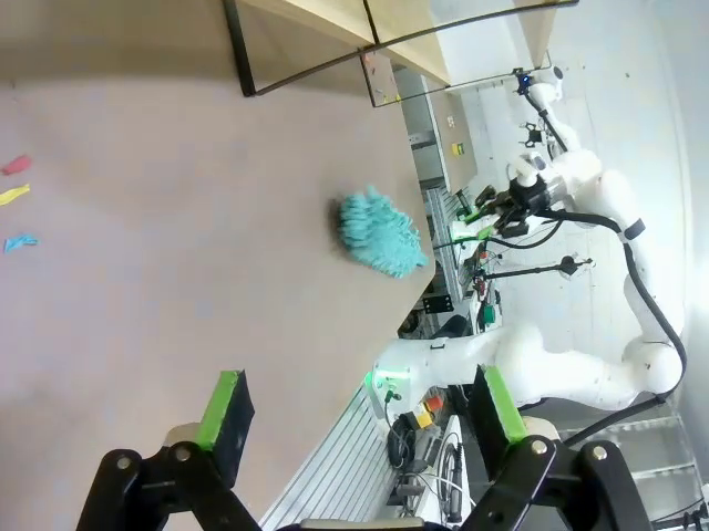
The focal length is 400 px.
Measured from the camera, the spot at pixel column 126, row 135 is twenty-seven centimetres away.
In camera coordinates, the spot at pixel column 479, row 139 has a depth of three hundred twenty-five centimetres.
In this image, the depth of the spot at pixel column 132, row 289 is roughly twenty-seven centimetres.
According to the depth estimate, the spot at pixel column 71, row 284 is twenty-three centimetres from the camera.
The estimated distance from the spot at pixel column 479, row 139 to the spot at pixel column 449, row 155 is one hundred sixty-three centimetres.
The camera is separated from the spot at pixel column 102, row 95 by twenty-five centimetres.
